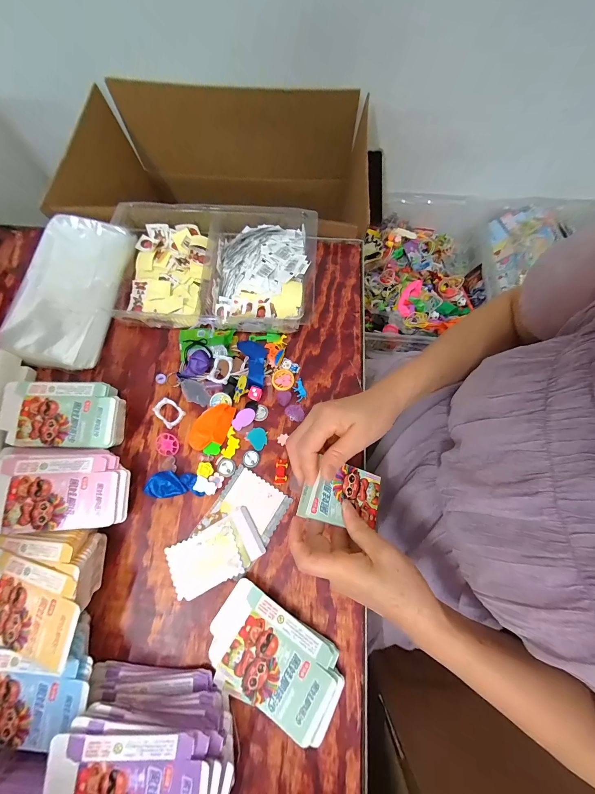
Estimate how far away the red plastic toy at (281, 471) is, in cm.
38.7
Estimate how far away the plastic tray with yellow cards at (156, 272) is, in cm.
45.7
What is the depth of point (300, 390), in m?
0.420
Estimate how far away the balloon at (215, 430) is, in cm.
39.6
